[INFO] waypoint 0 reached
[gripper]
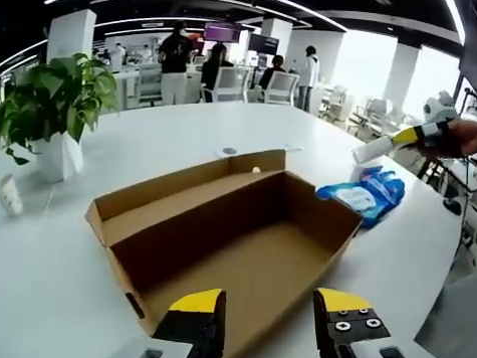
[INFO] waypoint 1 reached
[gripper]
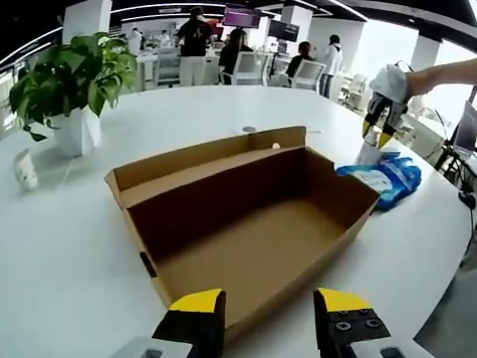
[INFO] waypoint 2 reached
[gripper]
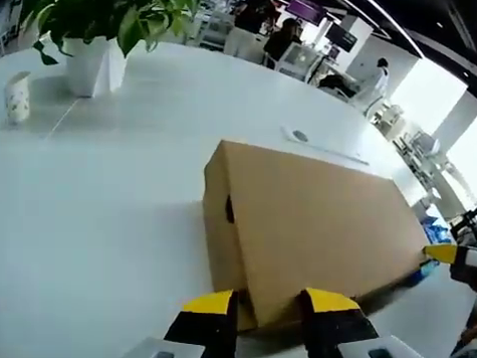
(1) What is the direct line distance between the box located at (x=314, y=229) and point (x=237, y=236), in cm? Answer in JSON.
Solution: {"answer_cm": 6.1}
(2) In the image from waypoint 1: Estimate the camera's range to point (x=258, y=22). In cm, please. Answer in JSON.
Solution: {"answer_cm": 277.4}
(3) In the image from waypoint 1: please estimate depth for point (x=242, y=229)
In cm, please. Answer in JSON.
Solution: {"answer_cm": 30.2}
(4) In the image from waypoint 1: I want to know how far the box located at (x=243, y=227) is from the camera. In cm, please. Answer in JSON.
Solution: {"answer_cm": 30.6}
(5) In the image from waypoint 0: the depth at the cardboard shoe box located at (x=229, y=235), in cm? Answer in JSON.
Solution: {"answer_cm": 32.8}
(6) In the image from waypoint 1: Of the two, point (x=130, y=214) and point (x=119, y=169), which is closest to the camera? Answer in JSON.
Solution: {"answer": "point (x=130, y=214)"}
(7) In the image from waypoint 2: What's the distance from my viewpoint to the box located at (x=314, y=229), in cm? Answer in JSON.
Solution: {"answer_cm": 14.8}
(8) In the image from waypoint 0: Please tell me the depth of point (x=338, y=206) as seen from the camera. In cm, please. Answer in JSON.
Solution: {"answer_cm": 28.4}
